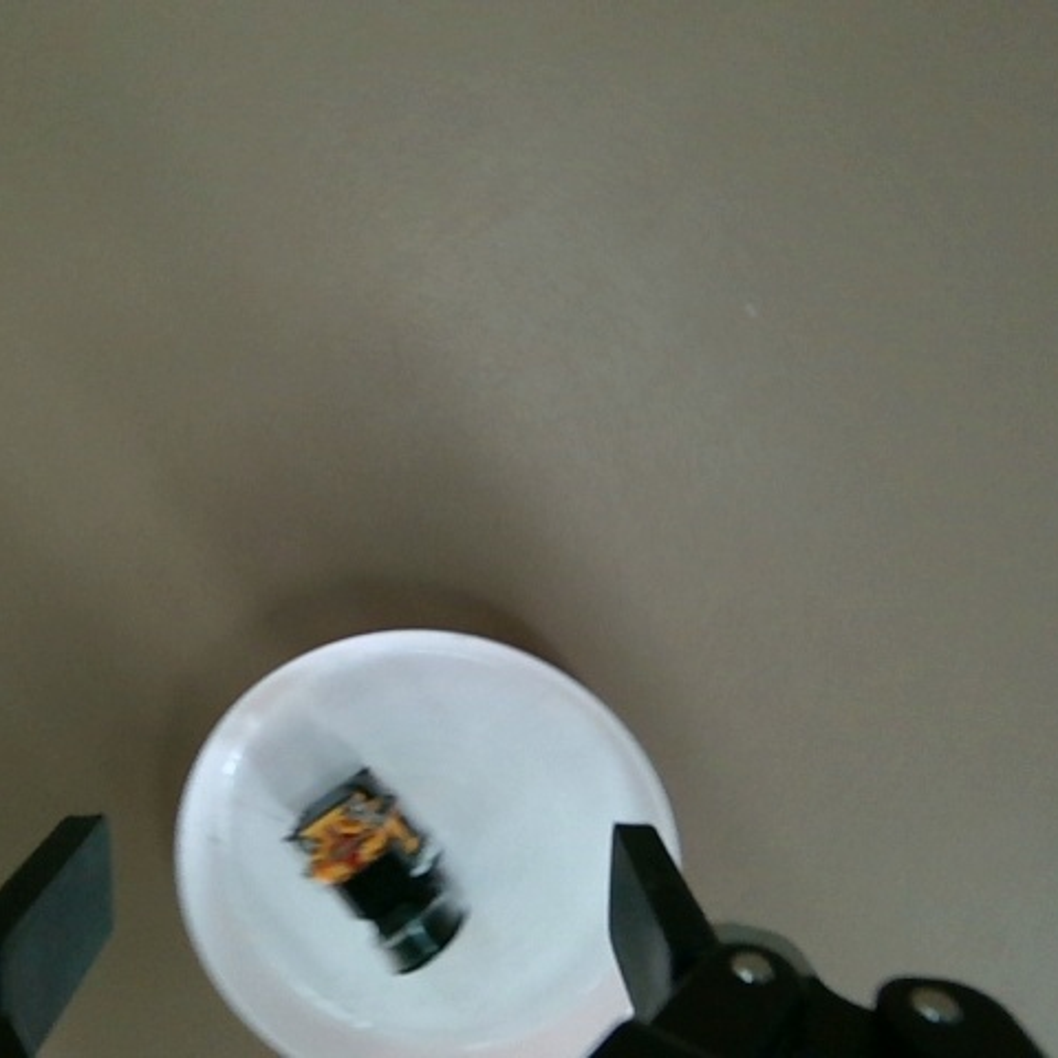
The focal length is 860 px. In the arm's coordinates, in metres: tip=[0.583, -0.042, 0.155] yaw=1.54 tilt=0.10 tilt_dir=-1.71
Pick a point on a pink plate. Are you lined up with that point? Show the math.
Pink plate: pixel (563, 728)
Going straight down, the gripper lands at: (430, 653)
Error right in the picture ≈ 0.048 m
Error up in the picture ≈ -0.028 m
Picture right, in the arm's axes = (cos(yaw), sin(yaw)) = (cos(1.54), sin(1.54)) = (0.031, 1.000)
Picture up, in the arm's axes = (-sin(yaw), cos(yaw)) = (-1.000, 0.031)
Move = error right · picture right + error up · picture up = 0.048 · (0.031, 1.000) + (-0.028) · (-1.000, 0.031) = (0.029, 0.047) m
Goal = tip + move = (0.583, -0.042) + (0.029, 0.047) = (0.612, 0.005) m
Distance to move = √(0.029² + 0.047²) = 0.055 m
Lined up (within 0.02 m)? 0.055 ≥ 0.02, so no
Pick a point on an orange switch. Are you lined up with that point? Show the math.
Orange switch: pixel (373, 865)
Going straight down, the gripper lands at: (430, 653)
Error right in the picture ≈ -0.019 m
Error up in the picture ≈ -0.070 m
Picture right, in the arm's axes = (cos(yaw), sin(yaw)) = (cos(1.54), sin(1.54)) = (0.031, 1.000)
Picture up, in the arm's axes = (-sin(yaw), cos(yaw)) = (-1.000, 0.031)
Move = error right · picture right + error up · picture up = -0.019 · (0.031, 1.000) + (-0.070) · (-1.000, 0.031) = (0.069, -0.021) m
Goal = tip + move = (0.583, -0.042) + (0.069, -0.021) = (0.652, -0.063) m
Distance to move = √(0.069² + (-0.021)²) = 0.072 m
Lined up (within 0.02 m)? 0.072 ≥ 0.02, so no
